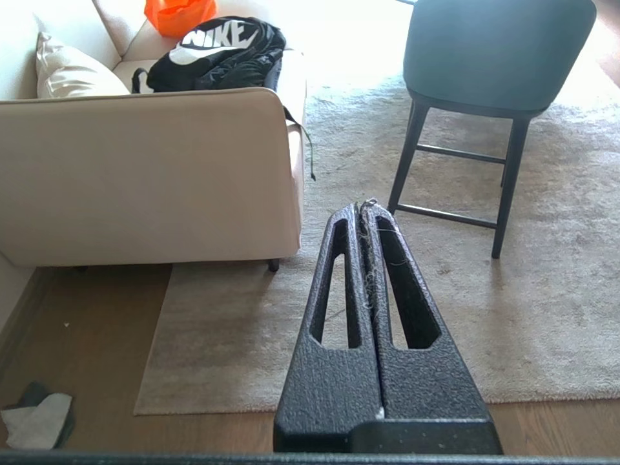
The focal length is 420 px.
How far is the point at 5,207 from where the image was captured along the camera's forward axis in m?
1.043

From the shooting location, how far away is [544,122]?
1.762 meters

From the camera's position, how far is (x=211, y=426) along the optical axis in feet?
3.411

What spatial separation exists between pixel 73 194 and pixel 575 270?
1.431 m

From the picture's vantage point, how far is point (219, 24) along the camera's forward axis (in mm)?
1339

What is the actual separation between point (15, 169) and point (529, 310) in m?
1.369

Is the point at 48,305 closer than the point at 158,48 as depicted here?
Yes

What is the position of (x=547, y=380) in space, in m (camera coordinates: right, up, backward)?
(0.619, -0.384, -1.047)

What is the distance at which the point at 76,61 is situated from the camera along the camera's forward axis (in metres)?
1.100

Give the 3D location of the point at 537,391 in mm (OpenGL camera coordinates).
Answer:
(579, -407, -1029)

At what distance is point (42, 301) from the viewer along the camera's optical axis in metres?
1.315

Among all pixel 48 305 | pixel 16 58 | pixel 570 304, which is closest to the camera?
pixel 16 58

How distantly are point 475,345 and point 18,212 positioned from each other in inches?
48.58

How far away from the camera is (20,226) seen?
1096mm

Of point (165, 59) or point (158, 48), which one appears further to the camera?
point (158, 48)

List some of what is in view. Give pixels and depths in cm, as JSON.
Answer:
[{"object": "cloth", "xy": [38, 422], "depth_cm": 105.2}]

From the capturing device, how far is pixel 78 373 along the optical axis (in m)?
1.155

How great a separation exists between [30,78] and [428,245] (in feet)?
3.980
